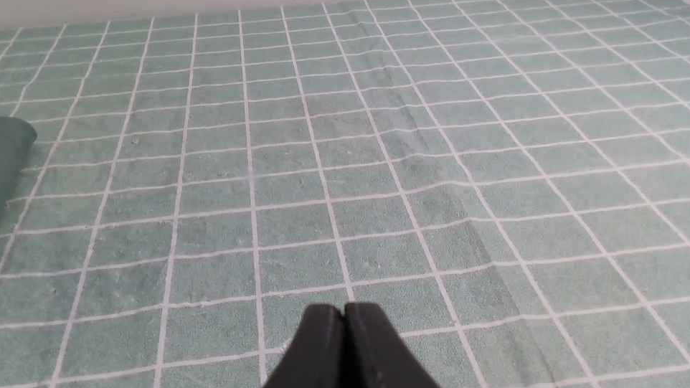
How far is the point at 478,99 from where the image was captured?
20.50 inches

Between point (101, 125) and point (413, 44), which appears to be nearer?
point (101, 125)

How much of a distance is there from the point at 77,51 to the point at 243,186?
318 mm

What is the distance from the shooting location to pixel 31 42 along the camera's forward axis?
0.661m

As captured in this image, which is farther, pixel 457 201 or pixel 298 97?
pixel 298 97

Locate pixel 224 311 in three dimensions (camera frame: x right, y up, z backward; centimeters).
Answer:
(-6.2, -6.0, -33.3)

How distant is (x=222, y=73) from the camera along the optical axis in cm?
58.1

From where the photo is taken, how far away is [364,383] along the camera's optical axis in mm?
88

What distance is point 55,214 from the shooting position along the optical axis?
408 mm

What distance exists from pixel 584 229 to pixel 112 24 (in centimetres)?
54.5

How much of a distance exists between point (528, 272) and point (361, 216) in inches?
4.03

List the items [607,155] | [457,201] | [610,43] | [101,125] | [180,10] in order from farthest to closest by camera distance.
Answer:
[180,10] > [610,43] > [101,125] > [607,155] > [457,201]

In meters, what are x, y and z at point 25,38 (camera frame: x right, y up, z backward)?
(-0.336, 0.164, -0.674)

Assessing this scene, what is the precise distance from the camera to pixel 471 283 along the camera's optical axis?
34.5 centimetres

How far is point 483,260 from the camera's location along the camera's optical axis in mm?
360

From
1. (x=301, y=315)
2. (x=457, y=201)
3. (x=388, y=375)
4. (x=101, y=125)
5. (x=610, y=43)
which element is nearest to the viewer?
(x=388, y=375)

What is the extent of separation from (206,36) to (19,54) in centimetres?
18.4

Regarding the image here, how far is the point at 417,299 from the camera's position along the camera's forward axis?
33.6cm

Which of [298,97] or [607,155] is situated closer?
[607,155]

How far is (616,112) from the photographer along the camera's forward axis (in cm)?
49.3

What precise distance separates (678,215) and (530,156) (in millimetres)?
98

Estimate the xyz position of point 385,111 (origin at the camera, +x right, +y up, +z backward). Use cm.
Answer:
(3.2, 6.5, -51.0)

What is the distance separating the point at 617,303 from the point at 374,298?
0.396 ft
